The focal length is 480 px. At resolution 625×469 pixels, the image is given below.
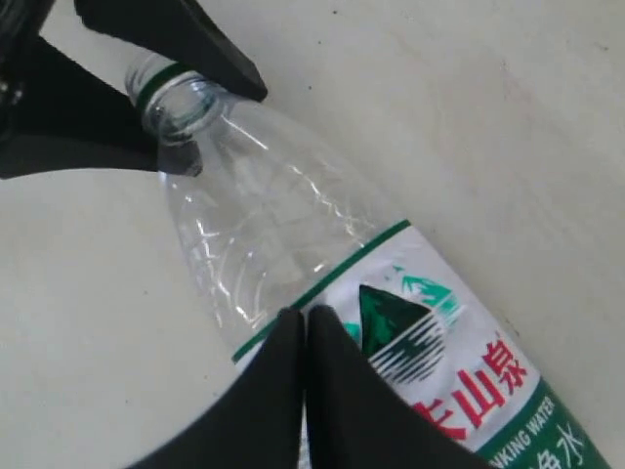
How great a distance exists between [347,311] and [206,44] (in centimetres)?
8.9

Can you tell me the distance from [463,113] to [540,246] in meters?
0.049

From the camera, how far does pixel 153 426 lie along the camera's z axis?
20.3 centimetres

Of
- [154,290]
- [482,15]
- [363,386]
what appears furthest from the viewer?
[154,290]

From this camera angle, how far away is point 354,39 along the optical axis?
6.82 inches

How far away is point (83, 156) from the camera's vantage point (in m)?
0.146

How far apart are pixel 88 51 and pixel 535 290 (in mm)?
206

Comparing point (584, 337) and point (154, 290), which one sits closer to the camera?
point (584, 337)

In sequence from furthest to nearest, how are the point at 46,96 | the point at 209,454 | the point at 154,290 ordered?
the point at 154,290, the point at 46,96, the point at 209,454

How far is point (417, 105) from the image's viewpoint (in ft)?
0.541

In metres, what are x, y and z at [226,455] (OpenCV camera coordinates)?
(-0.011, 0.030, 0.060)

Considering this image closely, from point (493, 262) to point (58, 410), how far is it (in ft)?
0.662

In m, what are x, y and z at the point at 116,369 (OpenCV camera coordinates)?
(-0.084, 0.069, 0.211)

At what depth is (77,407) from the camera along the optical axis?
219 millimetres

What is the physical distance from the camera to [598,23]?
0.146 m

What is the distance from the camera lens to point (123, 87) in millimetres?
211

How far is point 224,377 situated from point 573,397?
0.122 meters

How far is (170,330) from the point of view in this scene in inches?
7.91

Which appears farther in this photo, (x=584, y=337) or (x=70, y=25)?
(x=70, y=25)

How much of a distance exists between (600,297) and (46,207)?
0.226 meters

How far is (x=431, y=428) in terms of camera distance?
0.228 feet

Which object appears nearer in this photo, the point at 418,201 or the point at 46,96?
the point at 46,96

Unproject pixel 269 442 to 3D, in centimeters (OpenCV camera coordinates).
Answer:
(-0.6, 3.0, 6.4)
